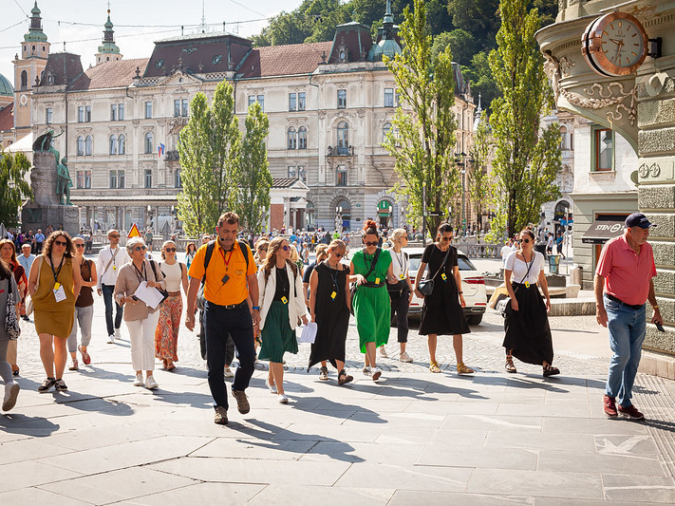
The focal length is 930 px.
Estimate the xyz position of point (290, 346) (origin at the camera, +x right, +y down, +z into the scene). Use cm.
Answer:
(-50, 101, 1002)

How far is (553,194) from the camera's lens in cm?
3639

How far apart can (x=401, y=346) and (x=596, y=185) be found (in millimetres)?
19448

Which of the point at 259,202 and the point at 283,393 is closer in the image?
the point at 283,393

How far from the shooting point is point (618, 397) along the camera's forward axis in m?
9.10

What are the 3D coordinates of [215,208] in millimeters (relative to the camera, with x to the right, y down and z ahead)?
(-7847, -2859, 59672)

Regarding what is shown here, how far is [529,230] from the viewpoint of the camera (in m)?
12.1

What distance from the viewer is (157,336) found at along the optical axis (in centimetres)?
1235

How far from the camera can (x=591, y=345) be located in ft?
50.1

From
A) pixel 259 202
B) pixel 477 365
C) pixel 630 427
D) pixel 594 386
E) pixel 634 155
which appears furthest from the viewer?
pixel 259 202

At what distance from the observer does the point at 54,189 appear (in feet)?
174

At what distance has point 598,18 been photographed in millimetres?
11611

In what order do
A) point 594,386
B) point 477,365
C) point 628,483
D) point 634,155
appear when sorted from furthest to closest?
point 634,155, point 477,365, point 594,386, point 628,483

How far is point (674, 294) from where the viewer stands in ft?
36.7

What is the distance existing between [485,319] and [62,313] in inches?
453

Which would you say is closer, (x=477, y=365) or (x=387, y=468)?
(x=387, y=468)

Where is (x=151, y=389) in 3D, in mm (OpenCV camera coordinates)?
(-2120, 1558, 10614)

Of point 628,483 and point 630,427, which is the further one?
point 630,427

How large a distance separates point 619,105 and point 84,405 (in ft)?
25.5

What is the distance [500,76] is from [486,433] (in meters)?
25.4

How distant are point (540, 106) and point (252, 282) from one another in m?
25.5

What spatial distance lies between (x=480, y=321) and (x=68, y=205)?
3988cm

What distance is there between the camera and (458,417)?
8935 millimetres
